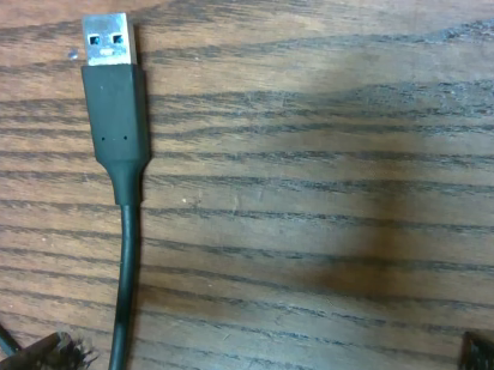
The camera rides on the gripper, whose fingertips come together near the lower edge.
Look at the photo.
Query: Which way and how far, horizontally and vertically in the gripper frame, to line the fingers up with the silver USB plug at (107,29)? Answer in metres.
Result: left: 0.043 metres, up: 0.073 metres
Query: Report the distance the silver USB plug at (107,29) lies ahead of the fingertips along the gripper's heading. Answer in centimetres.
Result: 3.7 centimetres
